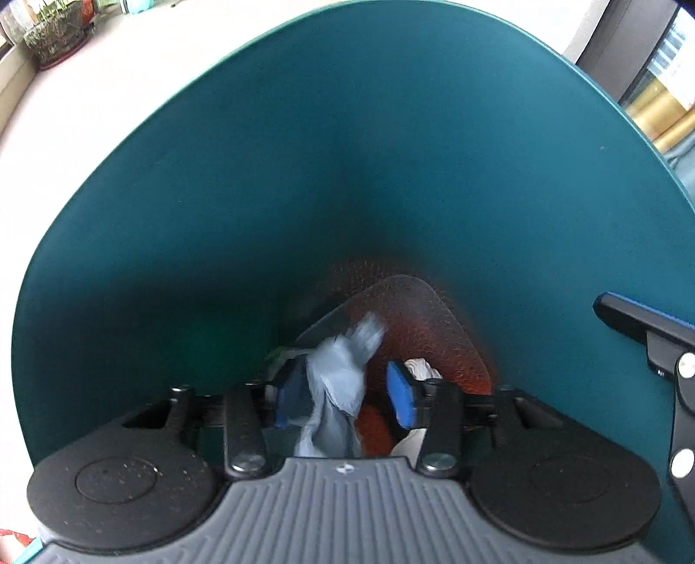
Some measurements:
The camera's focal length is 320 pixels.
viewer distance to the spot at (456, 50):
9.2 cm
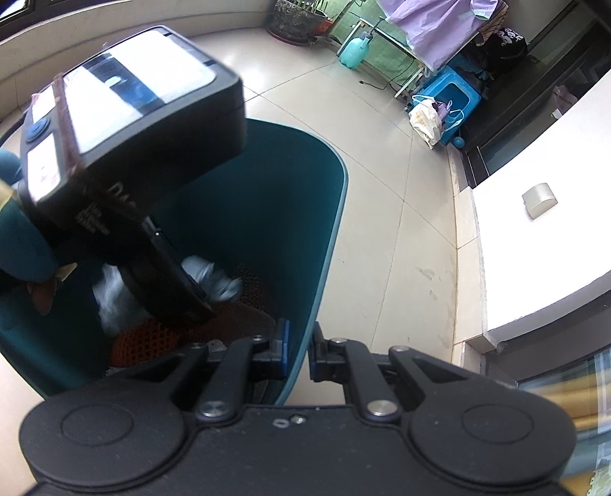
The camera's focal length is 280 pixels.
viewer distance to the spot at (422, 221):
85.9 cm
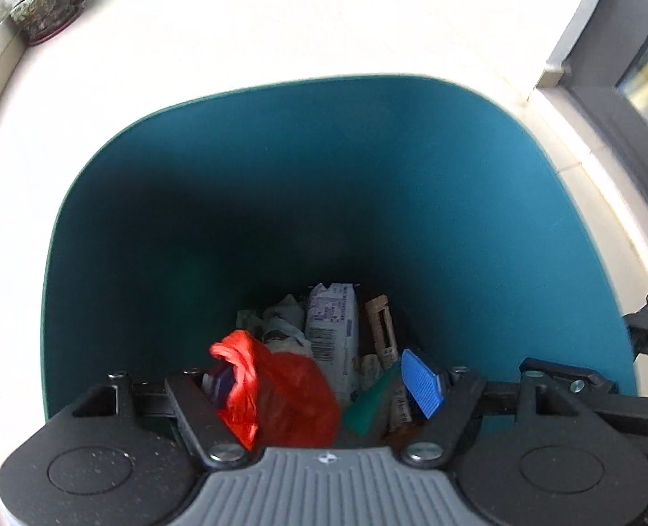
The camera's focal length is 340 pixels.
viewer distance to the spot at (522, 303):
18.7 cm
